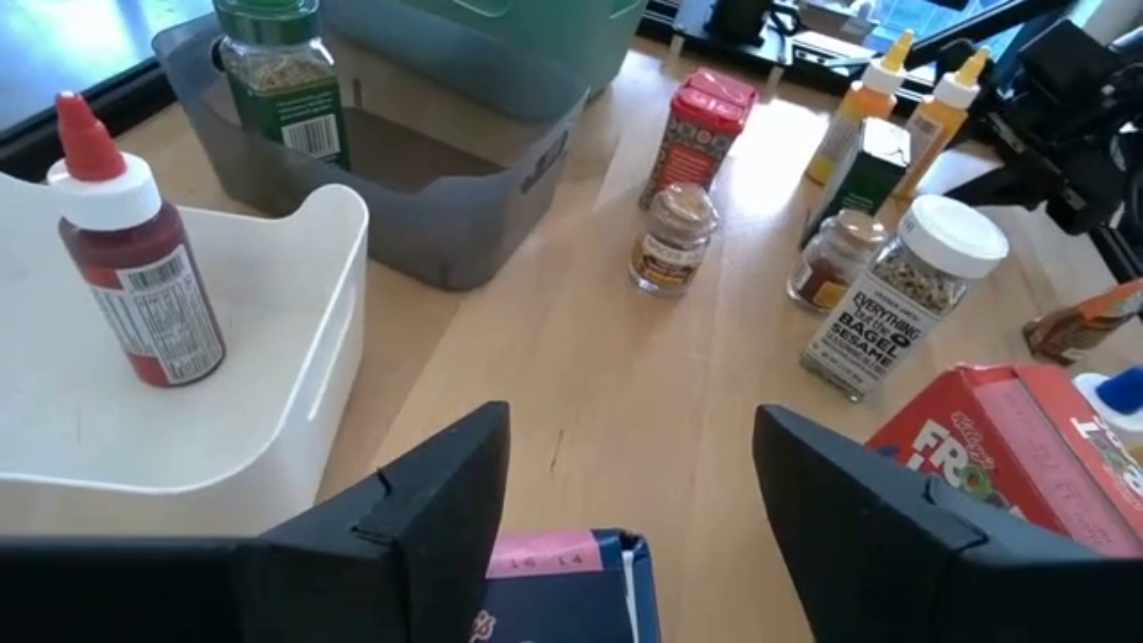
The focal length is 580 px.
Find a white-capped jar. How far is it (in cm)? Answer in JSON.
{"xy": [947, 249], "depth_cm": 25.0}
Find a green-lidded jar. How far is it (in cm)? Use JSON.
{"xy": [275, 56], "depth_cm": 27.4}
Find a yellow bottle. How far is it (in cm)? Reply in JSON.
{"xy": [934, 124], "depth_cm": 44.2}
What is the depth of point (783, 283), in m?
0.384
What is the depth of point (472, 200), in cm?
26.9
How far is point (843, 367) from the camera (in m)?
0.315
